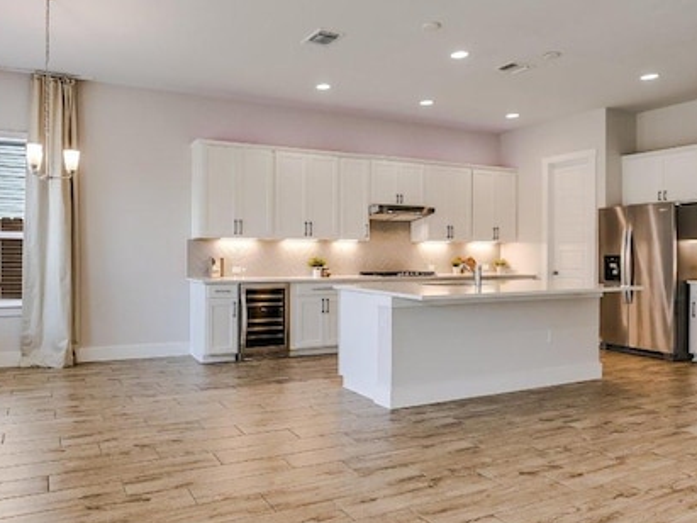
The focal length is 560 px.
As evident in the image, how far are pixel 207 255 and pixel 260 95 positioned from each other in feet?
6.66

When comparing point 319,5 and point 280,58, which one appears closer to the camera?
point 319,5

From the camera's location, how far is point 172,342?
21.0 ft

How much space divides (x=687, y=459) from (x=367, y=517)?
2.17 metres

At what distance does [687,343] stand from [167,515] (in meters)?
6.44

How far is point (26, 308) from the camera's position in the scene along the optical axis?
5544 millimetres

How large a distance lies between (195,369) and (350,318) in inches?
72.8

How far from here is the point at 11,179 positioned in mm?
5666

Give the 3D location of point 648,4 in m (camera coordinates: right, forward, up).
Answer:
(2.19, 4.43, 1.90)

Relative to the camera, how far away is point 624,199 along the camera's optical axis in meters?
7.66

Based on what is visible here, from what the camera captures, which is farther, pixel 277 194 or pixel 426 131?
pixel 426 131

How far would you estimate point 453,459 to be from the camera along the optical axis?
348 centimetres

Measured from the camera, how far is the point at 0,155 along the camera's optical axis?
5604 millimetres

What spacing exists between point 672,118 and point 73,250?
7345mm

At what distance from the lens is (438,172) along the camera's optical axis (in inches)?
318

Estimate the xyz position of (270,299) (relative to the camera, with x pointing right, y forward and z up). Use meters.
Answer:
(-0.92, 6.42, -0.44)

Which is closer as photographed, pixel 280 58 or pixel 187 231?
pixel 280 58

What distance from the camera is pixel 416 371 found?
4.67 metres

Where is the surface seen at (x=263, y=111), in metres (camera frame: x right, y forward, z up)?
(-1.10, 7.03, 1.92)

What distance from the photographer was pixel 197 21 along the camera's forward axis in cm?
439

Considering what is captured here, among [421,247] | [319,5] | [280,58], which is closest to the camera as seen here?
[319,5]

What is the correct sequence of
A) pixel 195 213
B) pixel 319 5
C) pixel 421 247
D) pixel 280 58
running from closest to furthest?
pixel 319 5
pixel 280 58
pixel 195 213
pixel 421 247

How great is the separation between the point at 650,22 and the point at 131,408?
5.14 metres
